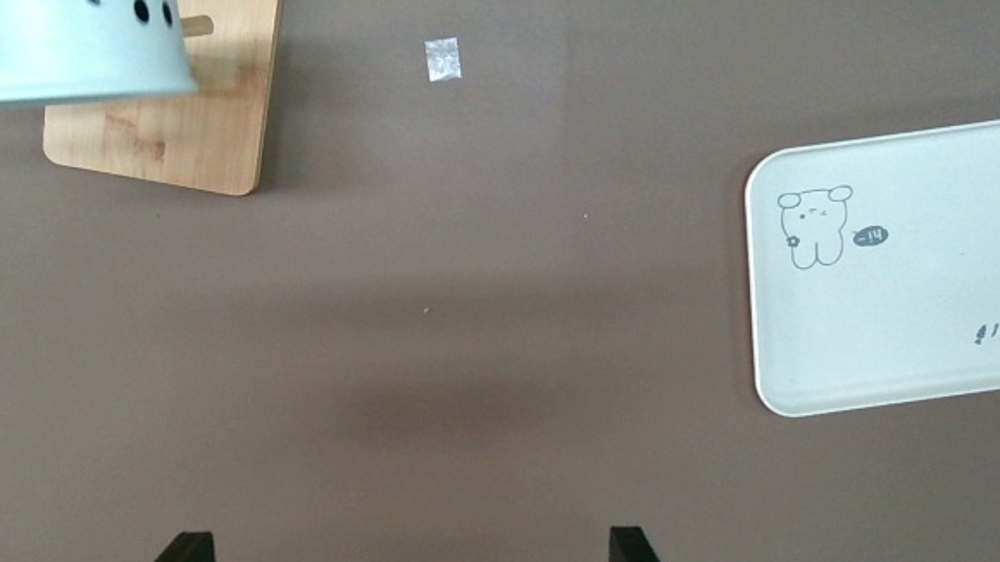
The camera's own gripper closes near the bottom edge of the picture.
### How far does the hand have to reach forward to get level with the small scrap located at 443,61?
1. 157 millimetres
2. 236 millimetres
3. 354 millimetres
3. 354 millimetres

